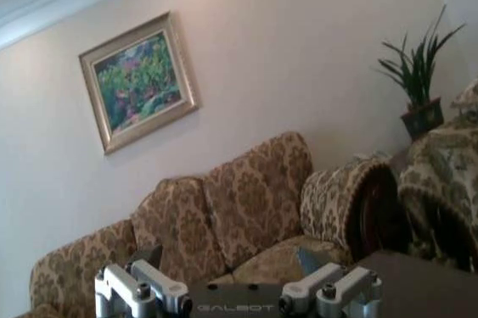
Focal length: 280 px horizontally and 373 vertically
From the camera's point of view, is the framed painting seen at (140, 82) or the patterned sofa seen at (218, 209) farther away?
The framed painting, by depth.

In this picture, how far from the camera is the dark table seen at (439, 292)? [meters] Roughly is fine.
It's roughly 0.57 meters from the lens.

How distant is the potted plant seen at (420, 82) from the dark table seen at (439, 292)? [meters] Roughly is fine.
Around 1.88 meters, point to point.

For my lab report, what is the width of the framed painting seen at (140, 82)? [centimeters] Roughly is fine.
About 80 centimeters, judging by the image.

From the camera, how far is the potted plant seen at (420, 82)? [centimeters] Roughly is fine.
199 centimeters, roughly.

